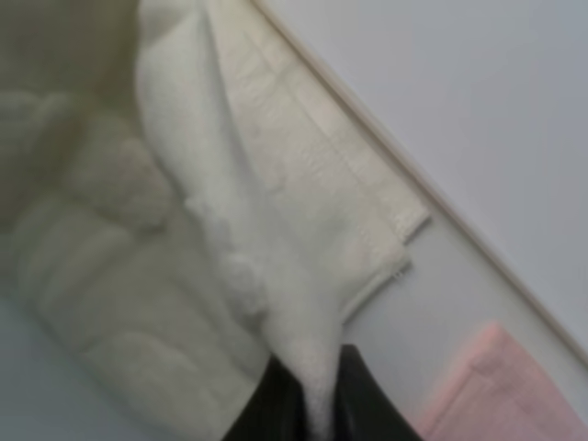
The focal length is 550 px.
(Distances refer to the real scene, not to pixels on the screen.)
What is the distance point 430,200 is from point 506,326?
6.1cm

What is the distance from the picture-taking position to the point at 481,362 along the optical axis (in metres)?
0.224

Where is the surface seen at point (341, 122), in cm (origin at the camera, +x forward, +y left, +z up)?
(21.3, -1.9, 3.9)

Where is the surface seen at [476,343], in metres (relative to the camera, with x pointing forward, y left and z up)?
(0.224, -0.074, -0.047)

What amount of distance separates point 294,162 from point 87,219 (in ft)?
0.247

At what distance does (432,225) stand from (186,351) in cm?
10.7

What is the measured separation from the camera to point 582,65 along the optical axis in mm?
248

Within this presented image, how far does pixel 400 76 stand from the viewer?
219 millimetres

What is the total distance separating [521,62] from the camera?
9.37 inches

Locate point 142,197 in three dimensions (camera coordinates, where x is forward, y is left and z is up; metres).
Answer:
(0.188, 0.050, 0.009)

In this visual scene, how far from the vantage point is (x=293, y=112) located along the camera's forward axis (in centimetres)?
20.7

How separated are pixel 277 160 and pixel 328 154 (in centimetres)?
2.1

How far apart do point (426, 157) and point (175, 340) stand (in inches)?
4.67

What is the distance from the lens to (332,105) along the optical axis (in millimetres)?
212

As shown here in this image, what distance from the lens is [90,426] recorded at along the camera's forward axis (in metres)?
0.180

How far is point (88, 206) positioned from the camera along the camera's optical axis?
7.32 inches

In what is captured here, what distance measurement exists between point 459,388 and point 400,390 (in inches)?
1.02

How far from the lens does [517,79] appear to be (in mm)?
237
